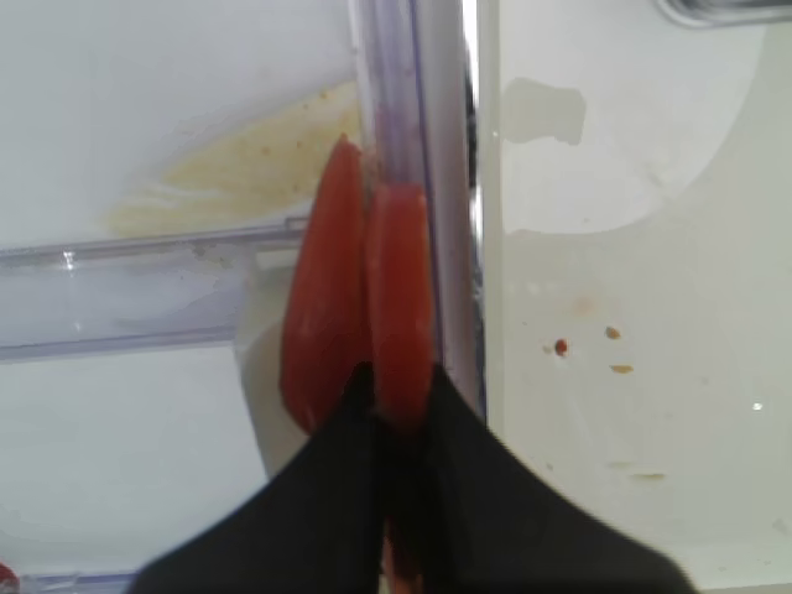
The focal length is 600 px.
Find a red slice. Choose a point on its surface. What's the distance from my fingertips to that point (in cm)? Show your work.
Where the fingertips would meet: pixel (402, 408), depth ~ 12.1 cm
Red slice: pixel (397, 232), depth ~ 9.7 cm
Forward = object depth - fingertip depth = 9.7 - 12.1 = -2.4 cm
Right of the fingertips ~ -0.1 cm
Down from the fingertips ~ -3.4 cm
Straight-line distance = sqrt(forward**2 + right**2 + down**2) = sqrt((-2.4)**2 + (-0.1)**2 + (-3.4)**2) = 4.2 cm
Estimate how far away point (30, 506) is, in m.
0.21
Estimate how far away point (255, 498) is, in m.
0.07
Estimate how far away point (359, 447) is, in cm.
8.5
